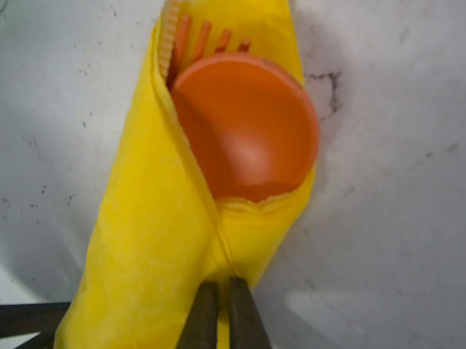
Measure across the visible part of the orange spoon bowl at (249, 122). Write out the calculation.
Real span ≈ 3.9 cm
Edges: (220, 54), (280, 194)
Span in pixels = √((280 - 220)² + (194 - 54)²) = 152 px
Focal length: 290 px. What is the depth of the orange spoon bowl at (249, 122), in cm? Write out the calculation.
Depth = focal length · real span / span in pixels = 290 · 3.9 / 152 = 7.4 cm
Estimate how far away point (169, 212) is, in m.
0.077
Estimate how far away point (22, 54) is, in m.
0.136
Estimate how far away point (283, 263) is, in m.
0.089
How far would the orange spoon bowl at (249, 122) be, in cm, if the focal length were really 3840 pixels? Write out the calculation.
Depth = focal length · real span / span in pixels = 3840 · 3.9 / 152 = 98.5 cm
